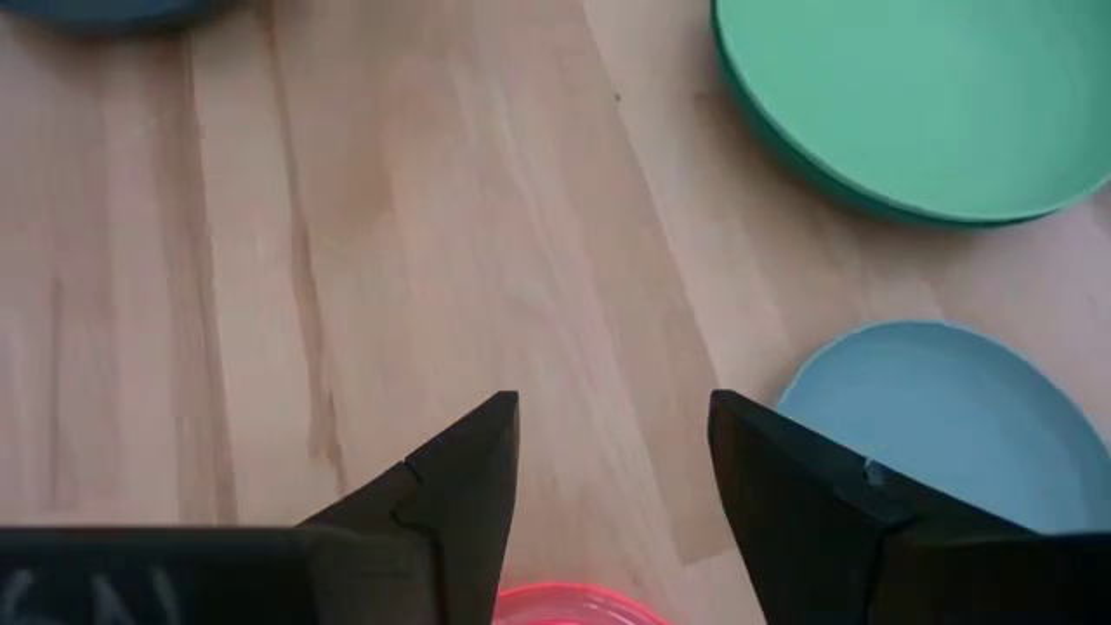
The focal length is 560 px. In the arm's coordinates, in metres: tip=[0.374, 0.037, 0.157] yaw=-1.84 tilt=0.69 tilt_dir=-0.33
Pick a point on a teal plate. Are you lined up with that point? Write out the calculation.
Teal plate: at (915, 391)
Going straight down, the gripper lands at: (562, 469)
Gap right in the picture: about 0.185 m
Gap up in the picture: about 0.040 m
Picture right, in the arm's axes = (cos(yaw), sin(yaw)) = (cos(-1.84), sin(-1.84)) = (-0.266, -0.964)
Picture up, in the arm's axes = (-sin(yaw), cos(yaw)) = (0.964, -0.266)
Move = gap right * picture right + gap up * picture up = 0.185 * (-0.266, -0.964) + 0.040 * (0.964, -0.266) = (-0.011, -0.189) m
New position = tip + move = (0.374, 0.037) + (-0.011, -0.189) = (0.363, -0.152) m
Distance to move = sqrt((-0.011)^2 + (-0.189)^2) = 0.189 m
Lined up (within 0.02 m)? 0.189 >= 0.02, so no
